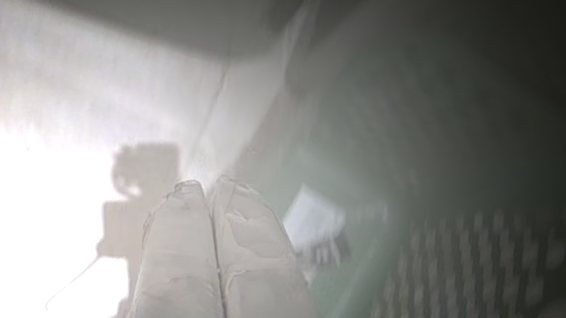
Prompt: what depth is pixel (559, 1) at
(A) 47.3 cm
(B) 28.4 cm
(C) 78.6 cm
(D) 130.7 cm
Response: A

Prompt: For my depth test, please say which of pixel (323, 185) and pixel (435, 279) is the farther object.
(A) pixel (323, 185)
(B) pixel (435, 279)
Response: A

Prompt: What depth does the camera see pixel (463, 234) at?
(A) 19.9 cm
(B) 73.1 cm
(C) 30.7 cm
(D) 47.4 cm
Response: B

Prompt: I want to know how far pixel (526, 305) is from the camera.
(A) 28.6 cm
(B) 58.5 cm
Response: B

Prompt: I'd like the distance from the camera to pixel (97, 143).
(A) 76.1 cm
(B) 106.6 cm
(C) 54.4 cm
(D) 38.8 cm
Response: A

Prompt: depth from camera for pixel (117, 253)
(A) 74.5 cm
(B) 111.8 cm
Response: A

